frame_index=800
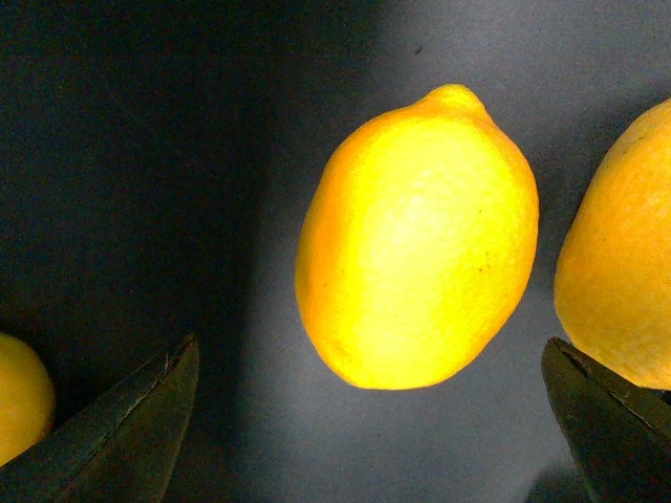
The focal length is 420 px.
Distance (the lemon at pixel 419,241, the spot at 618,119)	8 cm
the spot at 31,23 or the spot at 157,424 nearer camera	the spot at 157,424
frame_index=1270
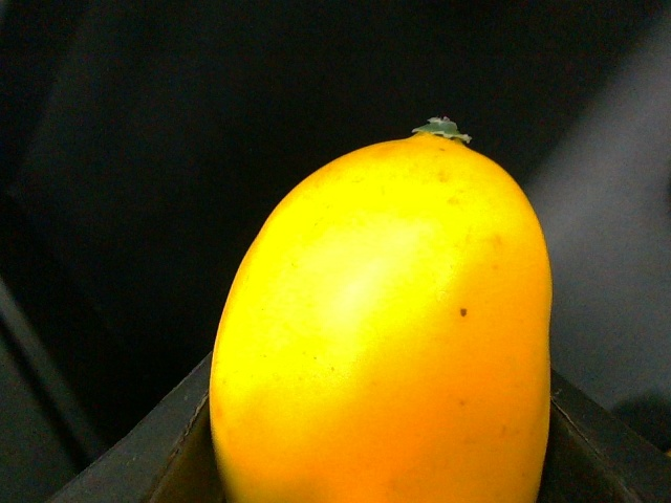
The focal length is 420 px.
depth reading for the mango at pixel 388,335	6 cm
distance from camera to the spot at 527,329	7 cm
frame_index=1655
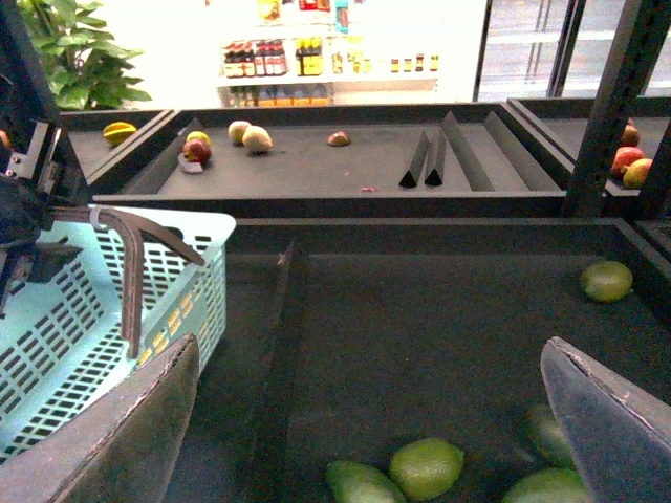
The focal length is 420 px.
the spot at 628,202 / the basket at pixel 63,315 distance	101 cm
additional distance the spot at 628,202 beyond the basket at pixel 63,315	20 cm
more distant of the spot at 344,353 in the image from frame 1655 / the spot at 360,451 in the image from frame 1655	the spot at 344,353 in the image from frame 1655
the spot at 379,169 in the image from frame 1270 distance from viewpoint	7 cm
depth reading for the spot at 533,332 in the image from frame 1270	7 cm
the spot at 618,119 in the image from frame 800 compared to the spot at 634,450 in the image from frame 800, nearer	the spot at 634,450 in the image from frame 800
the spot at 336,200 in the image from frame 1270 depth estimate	7 cm
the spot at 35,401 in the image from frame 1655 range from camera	54 cm
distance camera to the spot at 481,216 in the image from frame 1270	6 cm
